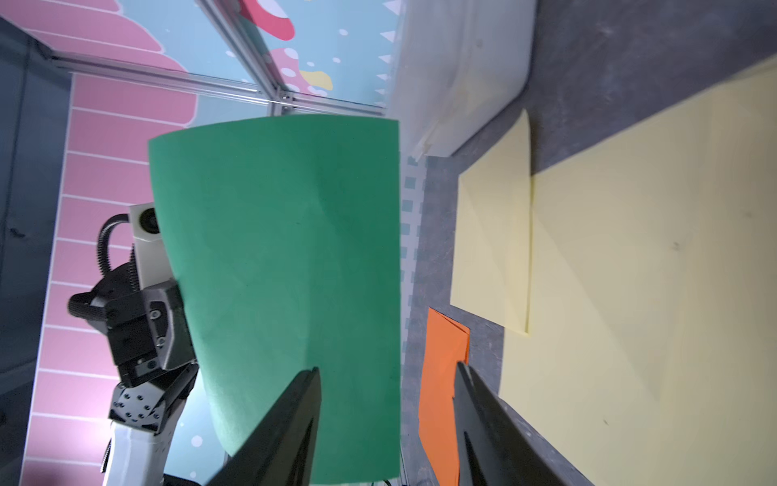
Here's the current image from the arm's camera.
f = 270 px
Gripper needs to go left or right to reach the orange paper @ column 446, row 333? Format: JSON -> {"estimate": "right"}
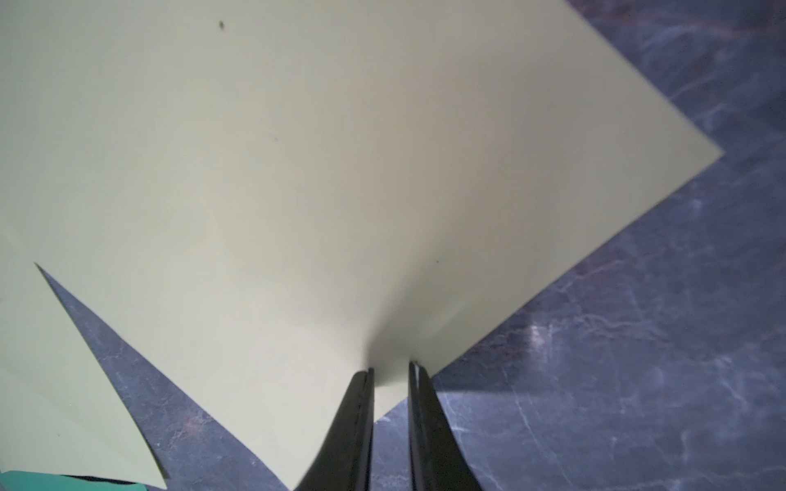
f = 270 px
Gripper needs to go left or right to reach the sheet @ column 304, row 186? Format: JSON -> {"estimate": "left"}
